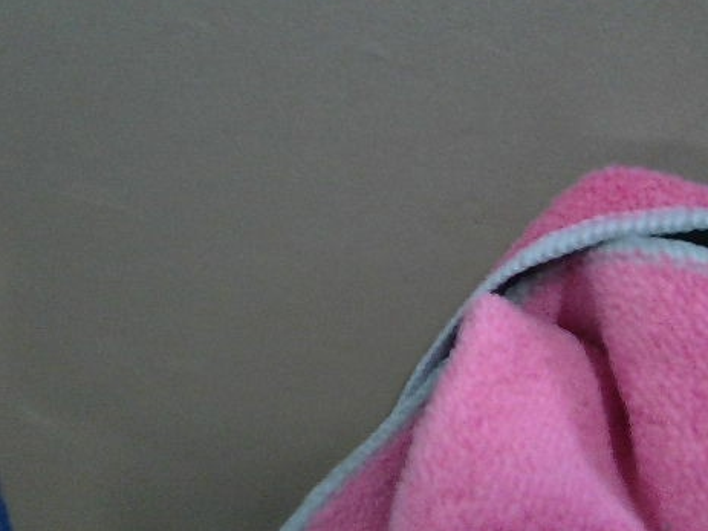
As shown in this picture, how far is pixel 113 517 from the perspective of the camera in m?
0.197

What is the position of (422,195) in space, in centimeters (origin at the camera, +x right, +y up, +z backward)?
(1.6, 1.7, -16.8)

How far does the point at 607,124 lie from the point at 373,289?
67 mm

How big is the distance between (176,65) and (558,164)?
9.1 cm

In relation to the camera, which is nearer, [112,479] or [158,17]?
[158,17]

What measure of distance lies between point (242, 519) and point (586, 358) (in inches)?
4.21

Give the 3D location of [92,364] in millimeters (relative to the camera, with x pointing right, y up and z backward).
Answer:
(-68, -26, -187)

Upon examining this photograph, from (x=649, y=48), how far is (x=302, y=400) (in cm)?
11.8

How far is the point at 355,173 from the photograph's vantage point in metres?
0.168

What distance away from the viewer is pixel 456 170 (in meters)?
0.166

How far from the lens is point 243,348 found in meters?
0.181

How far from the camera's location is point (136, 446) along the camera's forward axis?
0.191 meters

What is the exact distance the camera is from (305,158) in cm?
16.8

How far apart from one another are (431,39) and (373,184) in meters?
0.035

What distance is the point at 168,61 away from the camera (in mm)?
166

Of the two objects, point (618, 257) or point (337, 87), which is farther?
point (337, 87)

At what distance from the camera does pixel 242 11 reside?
16.2 centimetres

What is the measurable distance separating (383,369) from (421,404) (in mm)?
19

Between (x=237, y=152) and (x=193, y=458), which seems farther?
(x=193, y=458)

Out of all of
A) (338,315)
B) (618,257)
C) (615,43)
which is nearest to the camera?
(618,257)

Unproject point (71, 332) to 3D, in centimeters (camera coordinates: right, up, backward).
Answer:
(-7.2, -1.7, -18.5)

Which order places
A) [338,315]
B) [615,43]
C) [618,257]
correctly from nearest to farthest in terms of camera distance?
1. [618,257]
2. [615,43]
3. [338,315]

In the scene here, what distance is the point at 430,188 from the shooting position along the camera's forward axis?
0.549 ft
